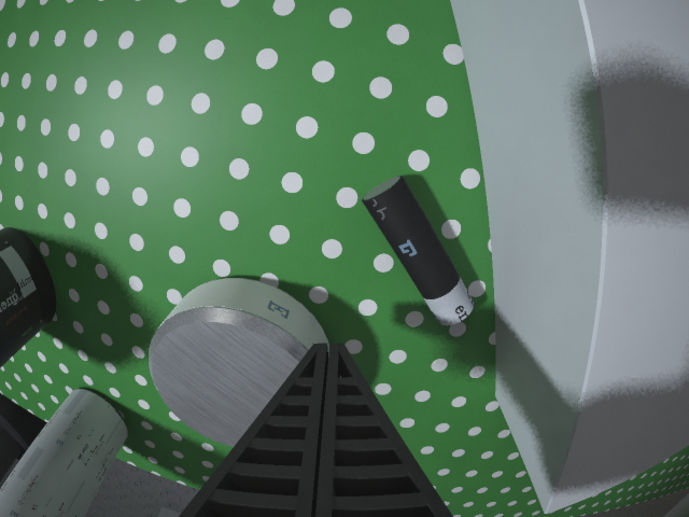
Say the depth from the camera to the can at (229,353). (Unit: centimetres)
13.4cm

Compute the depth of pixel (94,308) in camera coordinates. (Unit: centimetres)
17.1cm

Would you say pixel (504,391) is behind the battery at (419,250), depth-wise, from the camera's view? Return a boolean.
true

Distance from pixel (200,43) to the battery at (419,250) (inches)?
4.8in

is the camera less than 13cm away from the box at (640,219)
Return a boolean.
true

